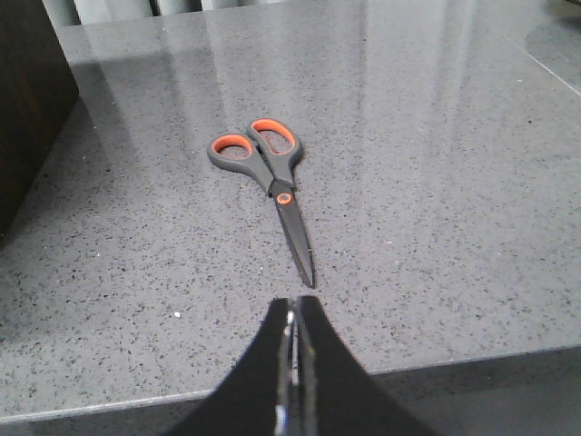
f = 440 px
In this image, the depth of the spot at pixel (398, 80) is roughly 0.476 m.
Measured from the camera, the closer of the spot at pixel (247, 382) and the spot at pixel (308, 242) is the spot at pixel (247, 382).
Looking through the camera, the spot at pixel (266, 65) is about 0.530 m away.
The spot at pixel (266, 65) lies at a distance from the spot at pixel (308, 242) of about 0.301 m.
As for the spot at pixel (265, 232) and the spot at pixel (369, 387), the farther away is the spot at pixel (265, 232).
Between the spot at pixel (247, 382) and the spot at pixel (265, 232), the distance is 0.242 m.
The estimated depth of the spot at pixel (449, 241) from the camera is 0.297 m.
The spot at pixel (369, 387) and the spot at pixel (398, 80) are 0.447 m apart.
